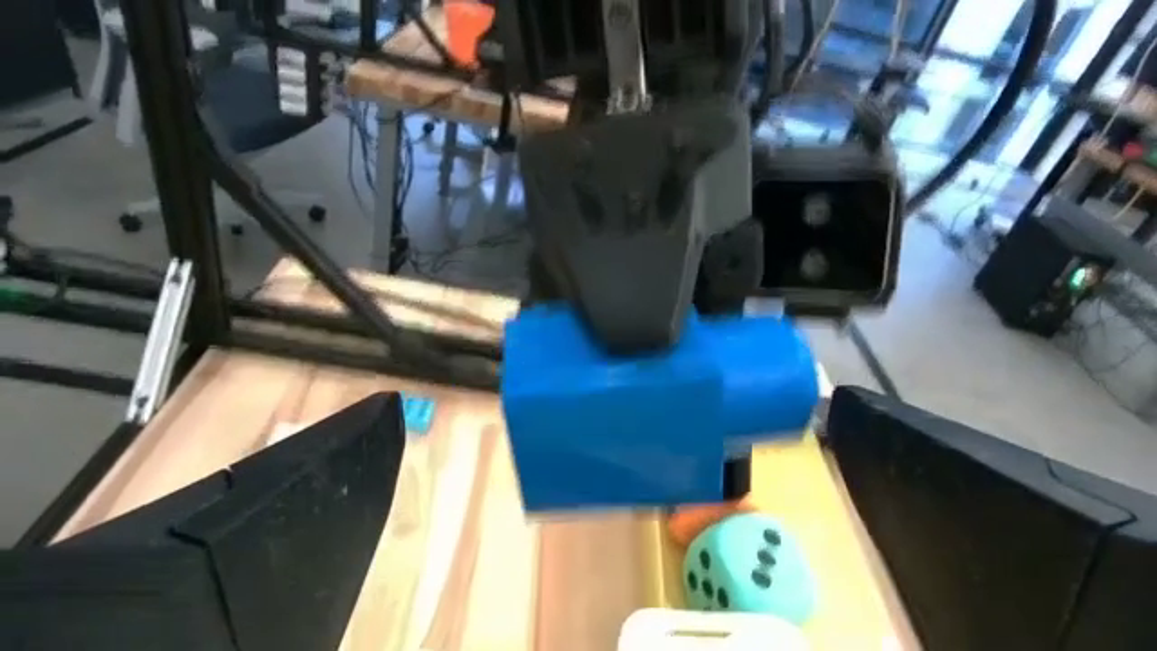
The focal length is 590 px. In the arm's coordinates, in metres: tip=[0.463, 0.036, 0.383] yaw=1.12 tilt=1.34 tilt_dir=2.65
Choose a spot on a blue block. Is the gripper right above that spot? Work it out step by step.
Blue block: at (628, 425)
Going straight down, the gripper lands at: (631, 422)
Gap right in the image ≈ -0.002 m
Gap up in the image ≈ -0.009 m
Image right, in the arm's axes = (cos(yaw), sin(yaw)) = (cos(1.12), sin(1.12)) = (0.436, 0.900)
Image up, in the arm's axes = (-sin(yaw), cos(yaw)) = (-0.900, 0.436)
Move = gap right × image right + gap up × image up = -0.002 × (0.436, 0.900) + (-0.009) × (-0.900, 0.436) = (0.007, -0.006) m
Goal = tip + move = (0.463, 0.036) + (0.007, -0.006) = (0.470, 0.030) m
Distance to move = √(0.007² + (-0.006)²) = 0.009 m
Lined up (within 0.02 m)? 0.009 < 0.02, so yes
